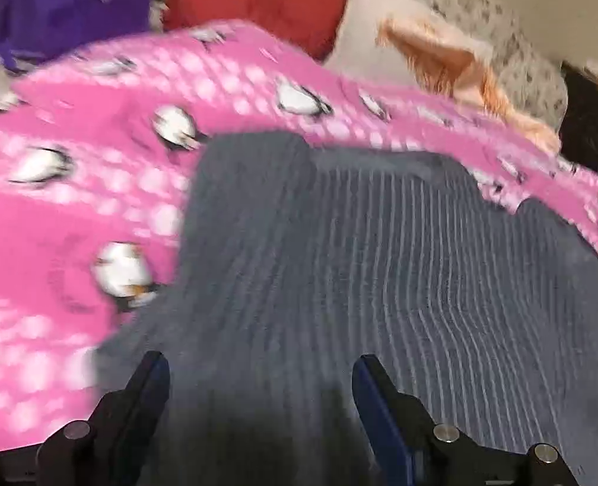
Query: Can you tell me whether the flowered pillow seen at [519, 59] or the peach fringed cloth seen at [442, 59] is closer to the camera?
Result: peach fringed cloth
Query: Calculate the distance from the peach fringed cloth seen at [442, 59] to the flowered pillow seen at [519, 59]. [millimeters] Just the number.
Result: 423
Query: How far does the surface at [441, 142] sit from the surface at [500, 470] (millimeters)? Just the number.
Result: 359
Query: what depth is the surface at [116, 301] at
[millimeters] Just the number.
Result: 174
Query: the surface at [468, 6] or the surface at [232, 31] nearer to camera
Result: surface at [232, 31]
